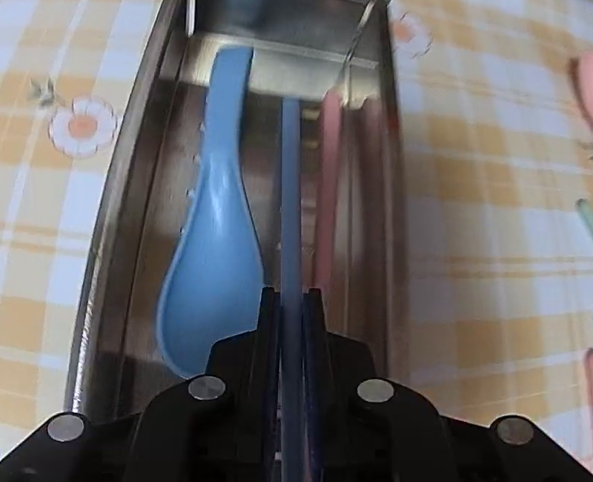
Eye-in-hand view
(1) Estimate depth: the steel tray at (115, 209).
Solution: Estimated at 12.8 centimetres.
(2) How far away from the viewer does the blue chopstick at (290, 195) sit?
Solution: Roughly 14.8 centimetres from the viewpoint.
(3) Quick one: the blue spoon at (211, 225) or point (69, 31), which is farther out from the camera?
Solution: That's point (69, 31).
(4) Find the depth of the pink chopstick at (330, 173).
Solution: 18.9 centimetres or so.
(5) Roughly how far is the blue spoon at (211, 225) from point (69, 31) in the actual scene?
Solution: I get 13.2 centimetres.
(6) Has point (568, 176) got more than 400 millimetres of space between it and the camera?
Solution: no
